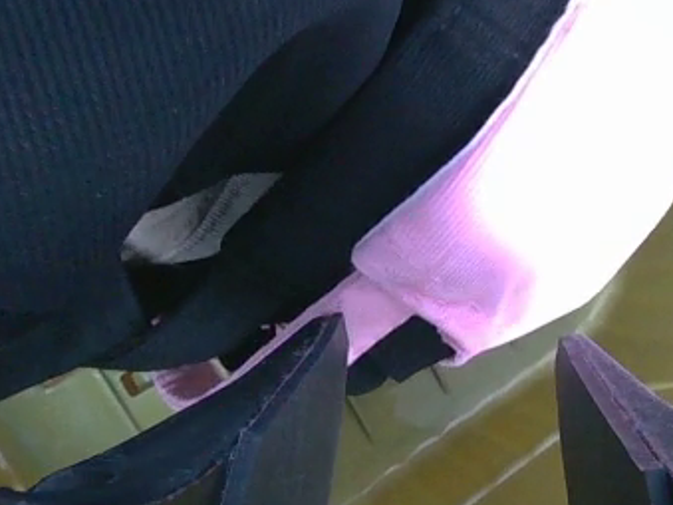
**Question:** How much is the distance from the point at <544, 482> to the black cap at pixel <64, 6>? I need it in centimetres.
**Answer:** About 21.2 centimetres, straight-line.

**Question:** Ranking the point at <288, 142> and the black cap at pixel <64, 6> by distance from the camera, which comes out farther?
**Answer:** The point at <288, 142>, it's more distant.

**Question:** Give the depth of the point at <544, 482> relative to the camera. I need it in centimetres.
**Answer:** That's 23.9 centimetres.

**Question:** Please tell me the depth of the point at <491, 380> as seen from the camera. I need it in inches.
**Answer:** Close to 11.3 inches.

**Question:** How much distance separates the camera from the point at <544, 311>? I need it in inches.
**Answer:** It's roughly 6.3 inches from the lens.

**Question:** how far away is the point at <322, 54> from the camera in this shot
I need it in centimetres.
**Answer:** 10.2 centimetres from the camera.

